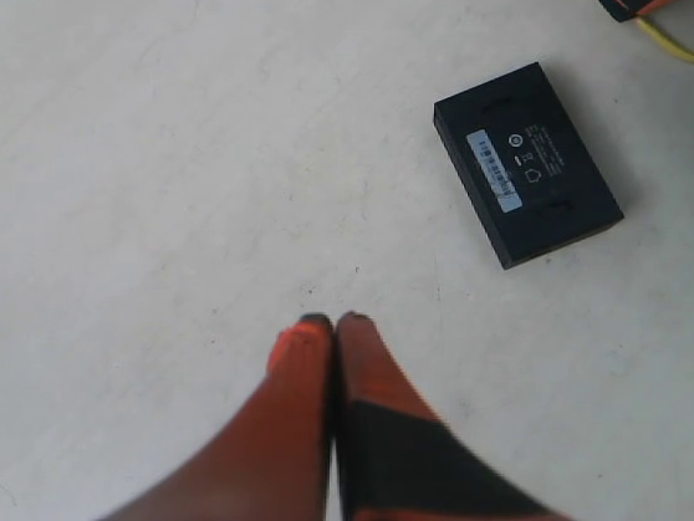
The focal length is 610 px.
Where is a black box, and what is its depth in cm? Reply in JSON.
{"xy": [536, 188], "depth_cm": 26.7}
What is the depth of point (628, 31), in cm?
30.7
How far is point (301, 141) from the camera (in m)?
0.311
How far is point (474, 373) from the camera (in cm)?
27.0
